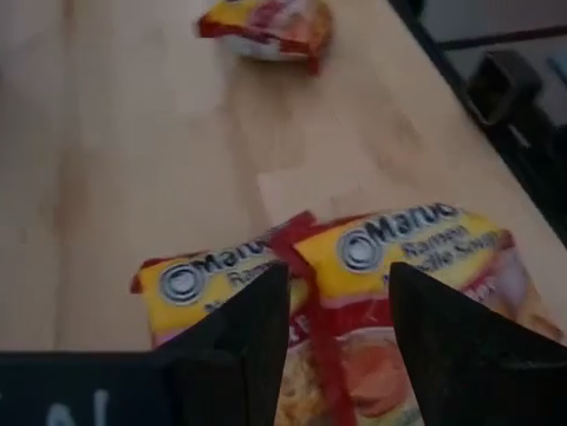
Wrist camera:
Q1. Need the left-right offset of the orange Maruchan packet at pixel (x=273, y=30) wrt the fingertips.
A1. It's 1.6 inches left.

Q2. find the forward offset of the orange Maruchan packet at pixel (x=273, y=30) from the fingertips along the gripper's pointing direction
A2. Roughly 9.5 inches ahead of the tips.

Q3. How much should the hand move up or down, in its own frame, to line up with the orange Maruchan packet at pixel (x=273, y=30)?
A3. Move 3.6 inches up.

